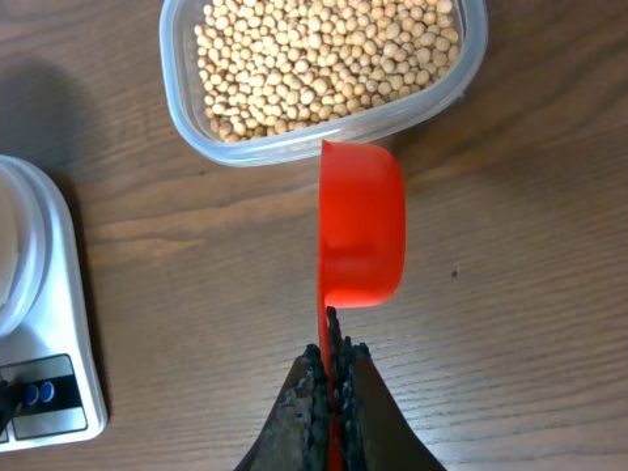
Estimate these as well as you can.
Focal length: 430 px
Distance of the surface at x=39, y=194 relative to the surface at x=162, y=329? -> 13.3 centimetres.
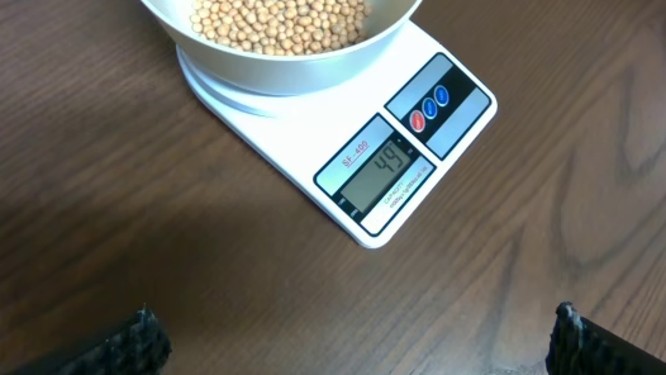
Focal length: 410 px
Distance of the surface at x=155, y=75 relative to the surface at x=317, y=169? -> 14.1 centimetres.
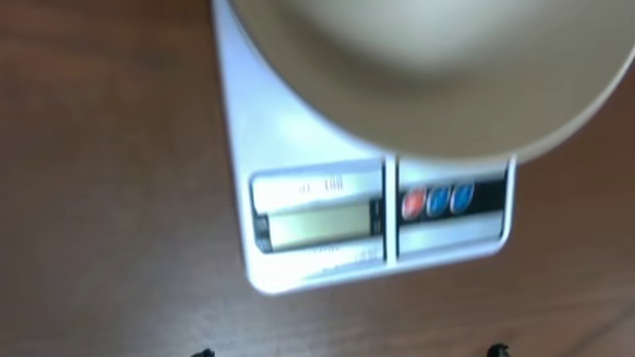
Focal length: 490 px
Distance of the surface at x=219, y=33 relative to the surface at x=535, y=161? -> 19.4 centimetres.
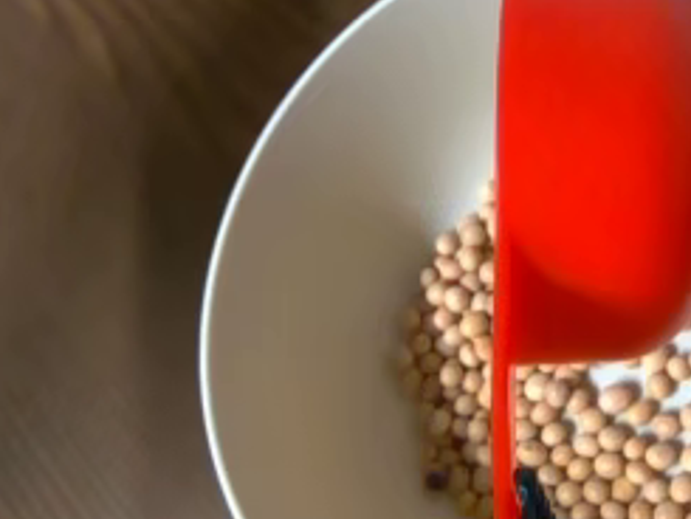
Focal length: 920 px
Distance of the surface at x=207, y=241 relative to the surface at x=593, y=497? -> 20.1 centimetres.
